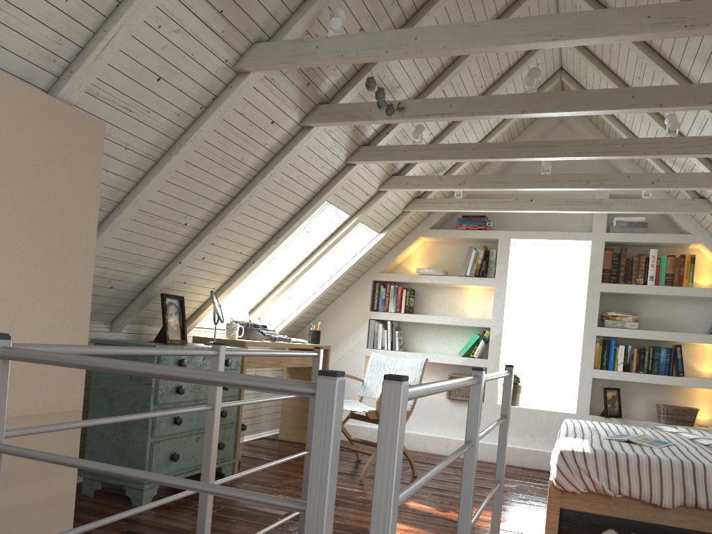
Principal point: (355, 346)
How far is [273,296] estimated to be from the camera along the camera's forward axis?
14.3 ft

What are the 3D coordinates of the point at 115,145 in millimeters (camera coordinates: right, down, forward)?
(-913, -761, 2318)

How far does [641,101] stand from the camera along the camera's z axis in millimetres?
2408

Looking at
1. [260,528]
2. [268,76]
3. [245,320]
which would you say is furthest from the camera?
[245,320]

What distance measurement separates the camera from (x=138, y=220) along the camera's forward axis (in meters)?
2.77

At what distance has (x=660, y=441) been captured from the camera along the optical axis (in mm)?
3185

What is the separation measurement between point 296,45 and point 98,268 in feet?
4.54

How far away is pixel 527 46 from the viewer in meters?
2.00

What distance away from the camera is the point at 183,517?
277 centimetres

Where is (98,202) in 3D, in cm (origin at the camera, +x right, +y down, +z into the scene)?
(-89, -50, 212)

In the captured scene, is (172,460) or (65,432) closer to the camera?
(65,432)

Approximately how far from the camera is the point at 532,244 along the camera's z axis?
5.00 m

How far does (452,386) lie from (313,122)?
6.70 ft

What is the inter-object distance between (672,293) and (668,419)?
916 millimetres

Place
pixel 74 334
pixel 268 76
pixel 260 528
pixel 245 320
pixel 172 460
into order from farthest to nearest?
pixel 245 320
pixel 172 460
pixel 260 528
pixel 268 76
pixel 74 334

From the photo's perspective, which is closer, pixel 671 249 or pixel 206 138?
pixel 206 138

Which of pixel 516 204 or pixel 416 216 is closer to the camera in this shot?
pixel 516 204

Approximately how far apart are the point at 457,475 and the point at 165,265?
2.37m

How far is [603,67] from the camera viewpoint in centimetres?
363

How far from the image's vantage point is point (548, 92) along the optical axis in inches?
99.6

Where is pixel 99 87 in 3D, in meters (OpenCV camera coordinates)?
(-0.86, -0.87, 2.06)

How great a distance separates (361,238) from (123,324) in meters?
2.06

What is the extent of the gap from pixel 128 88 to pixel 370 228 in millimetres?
2765
